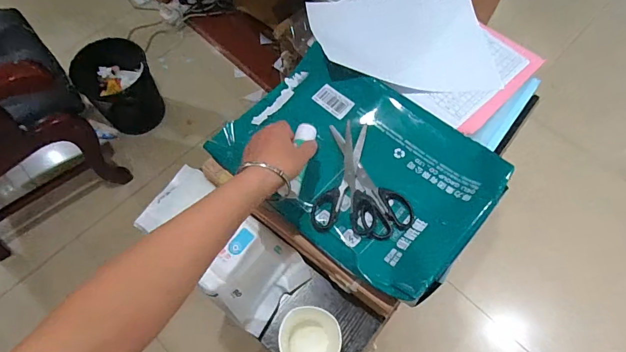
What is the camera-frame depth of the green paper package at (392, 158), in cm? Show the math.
Opposite edges: (261, 99), (465, 248)
Actual size parallel to the image plane ~ 34.3 cm
Apparent size = sqrt((465 - 261)**2 + (248 - 99)**2) = 253 px
Focal length ~ 390 px
Distance = focal length * actual size / apparent size = 390 * 34.3 / 253 = 52.9 cm
